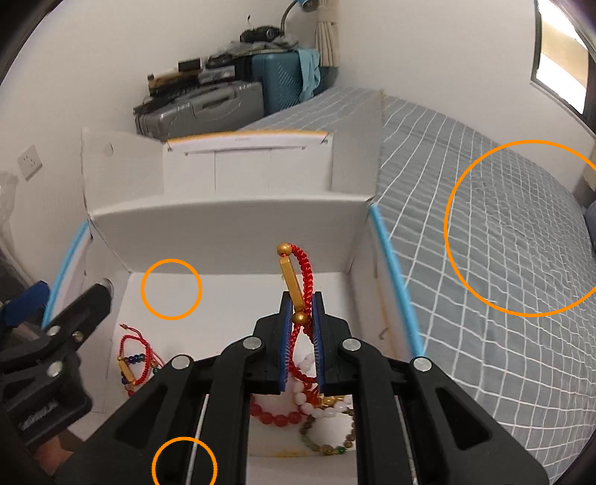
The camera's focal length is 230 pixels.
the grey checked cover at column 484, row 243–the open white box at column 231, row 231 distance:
456 millimeters.
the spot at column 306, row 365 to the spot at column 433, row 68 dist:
1185 millimeters.
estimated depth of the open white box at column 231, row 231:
228 millimeters.
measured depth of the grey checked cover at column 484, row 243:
357 millimeters.
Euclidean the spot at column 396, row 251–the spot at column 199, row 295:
282 millimeters.
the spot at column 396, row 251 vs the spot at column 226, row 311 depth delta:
75 millimeters.
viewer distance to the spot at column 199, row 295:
261 millimeters.
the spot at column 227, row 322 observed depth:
243 millimeters.
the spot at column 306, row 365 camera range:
212 millimeters.
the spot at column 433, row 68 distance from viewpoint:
691 millimeters.
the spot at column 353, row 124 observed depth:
275 millimeters.
